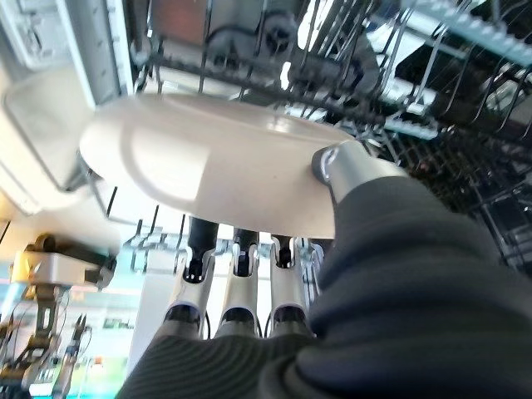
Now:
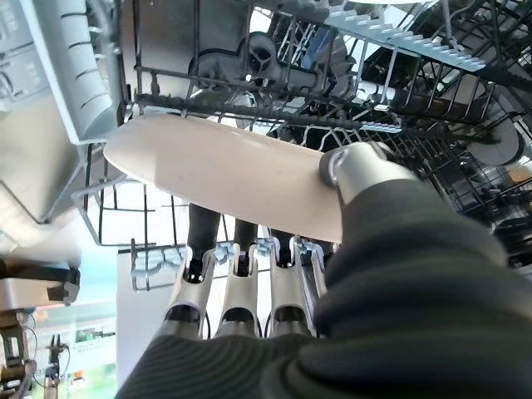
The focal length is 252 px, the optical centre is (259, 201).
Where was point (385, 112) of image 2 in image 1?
[419, 115]
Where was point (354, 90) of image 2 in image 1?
[383, 86]
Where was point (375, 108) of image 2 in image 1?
[407, 109]
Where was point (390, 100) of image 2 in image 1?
[428, 104]
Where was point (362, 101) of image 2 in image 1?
[392, 101]
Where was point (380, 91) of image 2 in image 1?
[416, 91]
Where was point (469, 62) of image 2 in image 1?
[519, 50]
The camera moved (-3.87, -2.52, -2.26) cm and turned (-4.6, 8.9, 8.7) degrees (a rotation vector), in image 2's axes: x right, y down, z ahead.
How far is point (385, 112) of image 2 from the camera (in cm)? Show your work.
Same point in image 1: (419, 115)
Lens distortion: small
Without the rotation = (419, 115) rotated by (4.6, -8.9, -8.7) degrees = (358, 80)
Shift in y = 80 − 112 = -32 px
Pixels from centre = 80 − 201 = -121 px
Depth = (focal length × move down − pixels from centre × move ahead) ÷ shift = (252 × (-2.52) − (-121) × (-2.26)) ÷ (-32) = (-635.04 − 273.46) ÷ (-32) = -908.5 ÷ (-32) = 28.4 cm
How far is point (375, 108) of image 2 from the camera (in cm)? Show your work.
Same point in image 1: (407, 109)
Lens distortion: small
Without the rotation = (407, 109) rotated by (4.6, -8.9, -8.7) degrees = (347, 75)
Shift in y = 75 − 108 = -33 px
Pixels from centre = 75 − 201 = -126 px
Depth = (focal length × move down − pixels from centre × move ahead) ÷ shift = (252 × (-2.52) − (-126) × (-2.26)) ÷ (-33) = (-635.04 − 284.76) ÷ (-33) = -919.8 ÷ (-33) = 27.9 cm
